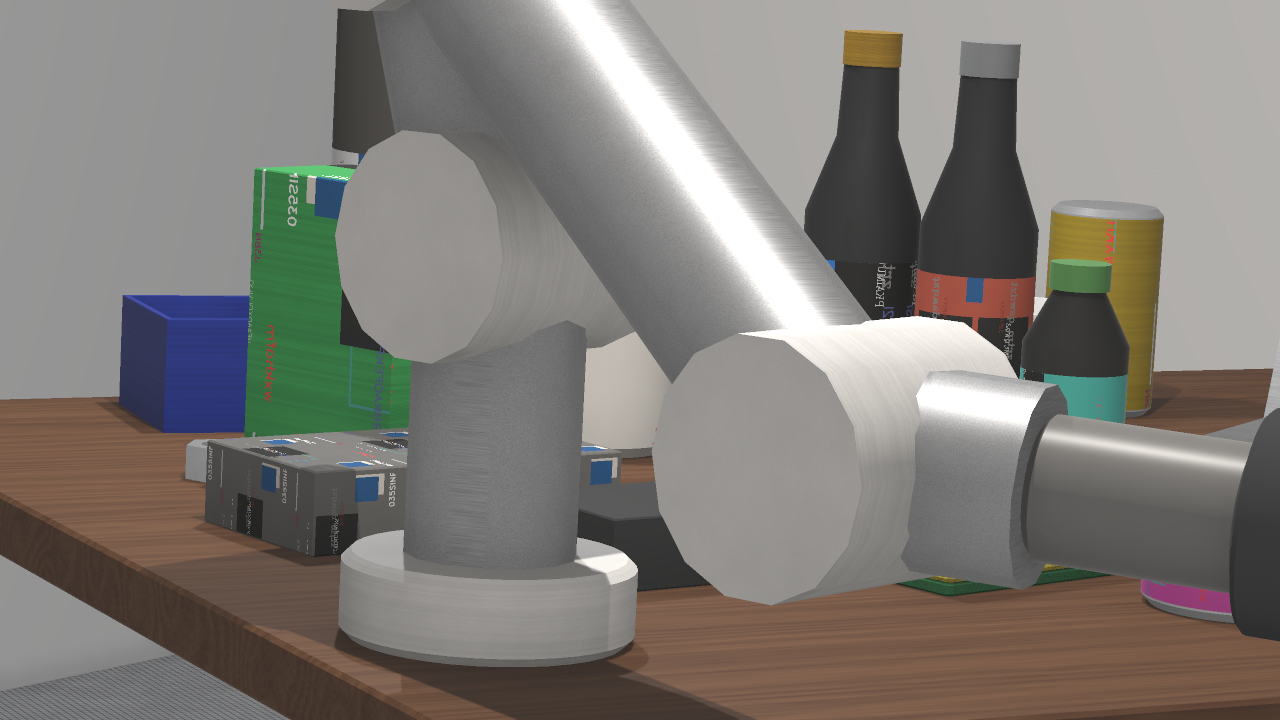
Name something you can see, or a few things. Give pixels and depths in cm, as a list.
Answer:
- bin [185,361]: 209.2 cm

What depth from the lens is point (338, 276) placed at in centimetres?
192.4

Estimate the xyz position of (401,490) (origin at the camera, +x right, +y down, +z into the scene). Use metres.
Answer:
(-0.108, 0.059, 1.794)

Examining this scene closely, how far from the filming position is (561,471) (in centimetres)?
158.8

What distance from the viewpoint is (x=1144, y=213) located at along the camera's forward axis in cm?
231.4

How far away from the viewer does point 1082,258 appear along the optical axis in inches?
91.06

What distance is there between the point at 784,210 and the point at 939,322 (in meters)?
0.078

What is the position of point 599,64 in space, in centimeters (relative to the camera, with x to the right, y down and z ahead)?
(-1.5, -11.0, 147.8)

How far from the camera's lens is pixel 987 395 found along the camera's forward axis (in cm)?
134.2

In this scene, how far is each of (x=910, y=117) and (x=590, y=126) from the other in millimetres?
3534

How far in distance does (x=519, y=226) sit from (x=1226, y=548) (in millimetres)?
352

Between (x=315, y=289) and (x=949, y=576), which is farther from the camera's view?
(x=315, y=289)

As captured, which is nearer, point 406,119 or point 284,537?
point 406,119

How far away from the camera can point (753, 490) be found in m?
1.343

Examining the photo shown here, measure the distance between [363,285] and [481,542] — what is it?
0.113 meters

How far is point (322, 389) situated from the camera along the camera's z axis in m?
1.937

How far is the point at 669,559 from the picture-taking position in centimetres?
173.8

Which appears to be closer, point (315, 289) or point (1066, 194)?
point (315, 289)
